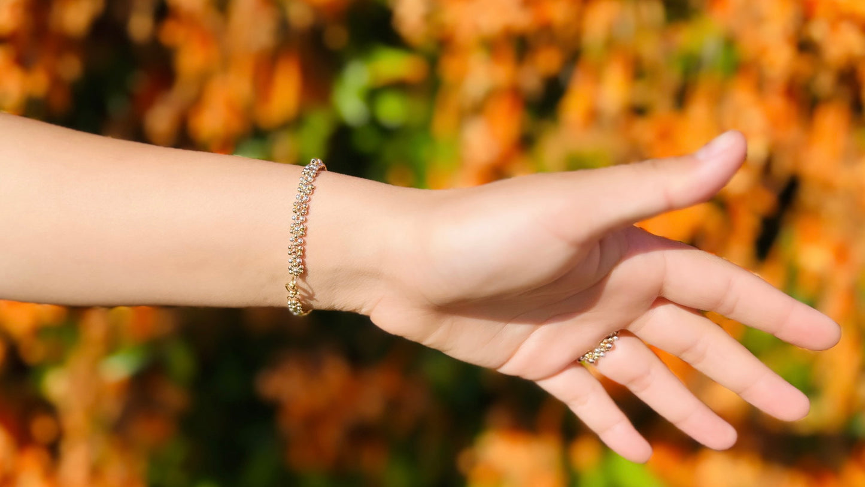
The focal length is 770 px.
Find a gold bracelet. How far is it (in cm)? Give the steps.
Location: (299, 233)
Edge pixels: (293, 313), (310, 161)
Apparent span = sqrt((310 - 293)^2 + (313 - 161)^2) = 153 px
Actual span ≈ 5.9 cm
Depth = focal length * actual span / apparent span = 770 * 5.9 / 153 = 29.7 cm
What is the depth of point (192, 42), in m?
0.346
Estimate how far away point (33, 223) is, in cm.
28.4
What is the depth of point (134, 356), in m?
0.386
